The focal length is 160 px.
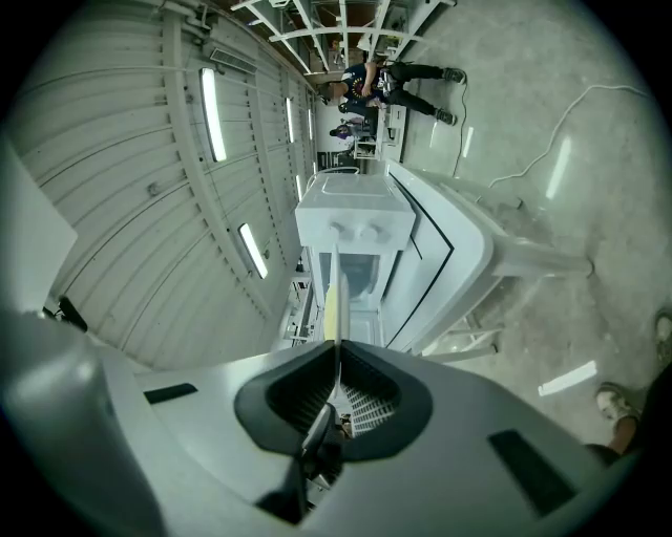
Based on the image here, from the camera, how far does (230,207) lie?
7.087 ft

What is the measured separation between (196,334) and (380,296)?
93.88 inches

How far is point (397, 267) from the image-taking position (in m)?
0.416

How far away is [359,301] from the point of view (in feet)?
1.916

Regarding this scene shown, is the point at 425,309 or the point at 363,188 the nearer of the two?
the point at 425,309

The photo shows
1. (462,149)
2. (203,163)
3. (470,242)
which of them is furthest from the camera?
(203,163)

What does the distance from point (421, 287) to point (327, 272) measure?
256 millimetres

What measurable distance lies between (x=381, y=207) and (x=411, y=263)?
141mm

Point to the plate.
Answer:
(336, 290)

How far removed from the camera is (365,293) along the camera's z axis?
597mm

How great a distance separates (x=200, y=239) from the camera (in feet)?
5.405

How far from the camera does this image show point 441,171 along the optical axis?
1177 mm

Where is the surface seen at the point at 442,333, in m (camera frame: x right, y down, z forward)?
(0.352, 0.218, 0.450)

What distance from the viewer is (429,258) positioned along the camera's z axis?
24.6 centimetres

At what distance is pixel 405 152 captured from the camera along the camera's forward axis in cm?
192.9

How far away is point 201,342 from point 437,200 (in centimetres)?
269.3

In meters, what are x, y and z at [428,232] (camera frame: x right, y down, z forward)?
(0.158, -0.061, 0.248)

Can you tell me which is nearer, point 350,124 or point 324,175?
point 324,175
